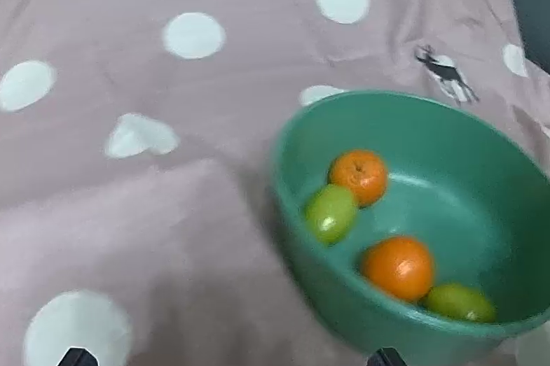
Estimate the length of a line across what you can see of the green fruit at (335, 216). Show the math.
Physical size: about 3.2 cm
Edges: (314, 195), (348, 229)
Apparent size = sqrt((348 - 314)^2 + (229 - 195)^2) = 48 px
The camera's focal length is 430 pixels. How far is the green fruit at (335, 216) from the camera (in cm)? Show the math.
Distance from the camera = focal length * physical size / apparent size = 430 * 3.2 / 48 = 28.7 cm
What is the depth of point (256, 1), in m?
0.47
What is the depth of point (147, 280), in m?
0.26
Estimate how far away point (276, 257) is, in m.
0.25
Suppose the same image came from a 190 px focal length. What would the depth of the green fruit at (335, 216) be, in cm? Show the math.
Distance from the camera = focal length * physical size / apparent size = 190 * 3.2 / 48 = 12.7 cm
